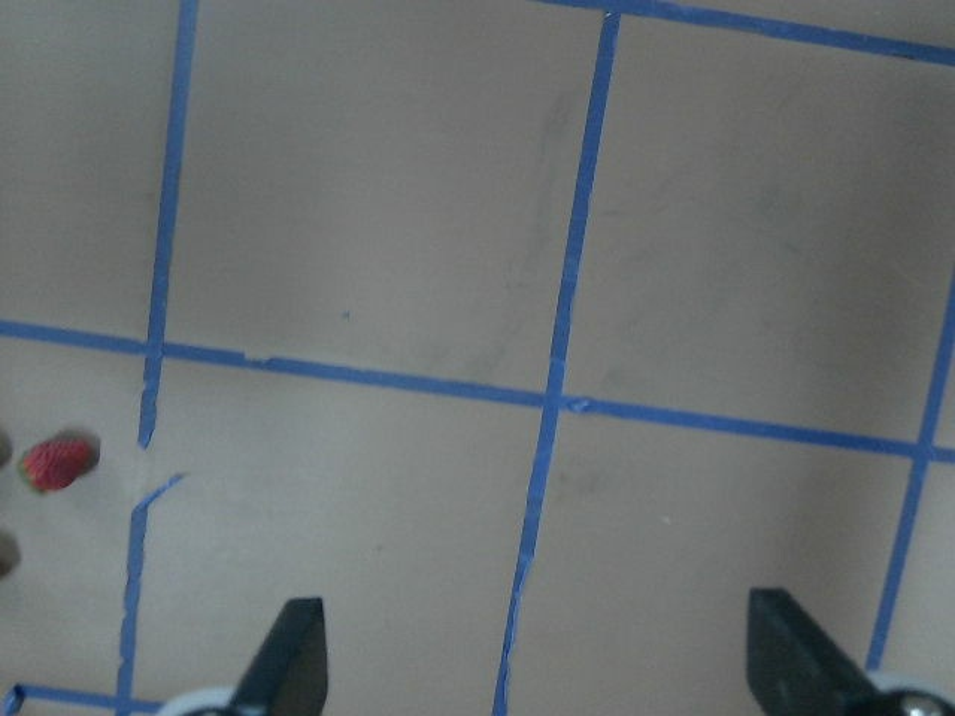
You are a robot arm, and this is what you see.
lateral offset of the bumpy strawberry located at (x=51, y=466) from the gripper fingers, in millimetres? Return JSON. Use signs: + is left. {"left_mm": 263}
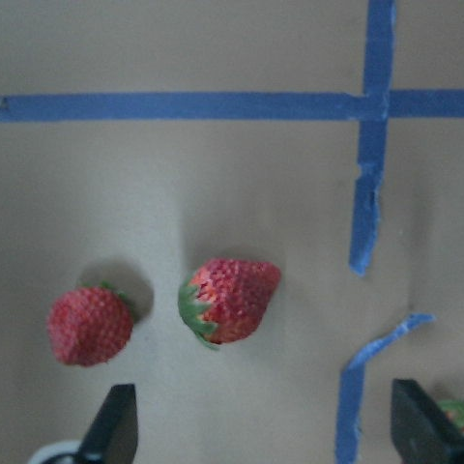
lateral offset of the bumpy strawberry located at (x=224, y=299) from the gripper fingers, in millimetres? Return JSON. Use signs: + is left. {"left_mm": 13}
